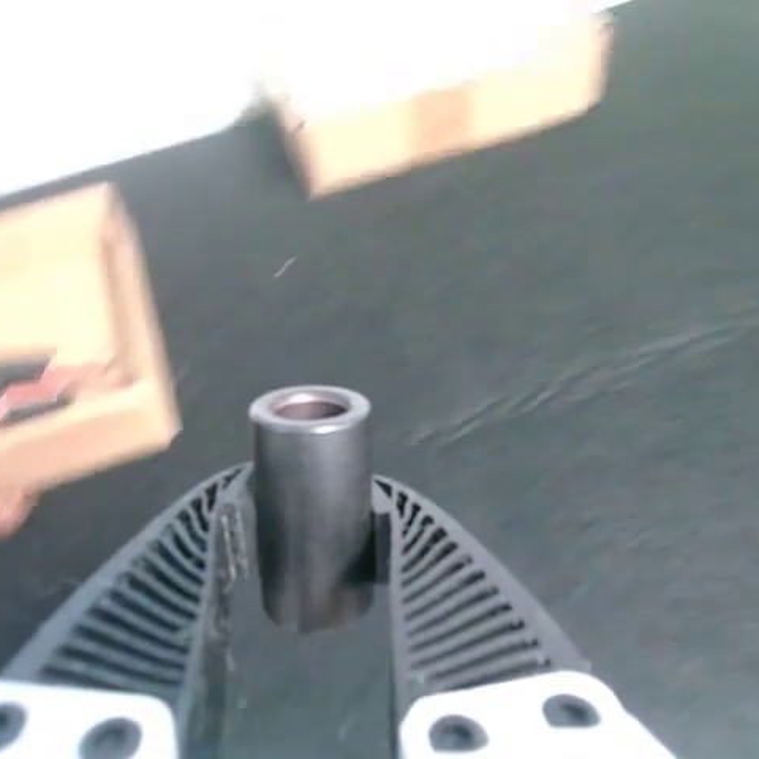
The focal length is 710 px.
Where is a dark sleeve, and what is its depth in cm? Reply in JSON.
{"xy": [309, 528], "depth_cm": 11.2}
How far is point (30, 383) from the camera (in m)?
0.371
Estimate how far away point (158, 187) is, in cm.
45.5
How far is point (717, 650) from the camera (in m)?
0.256
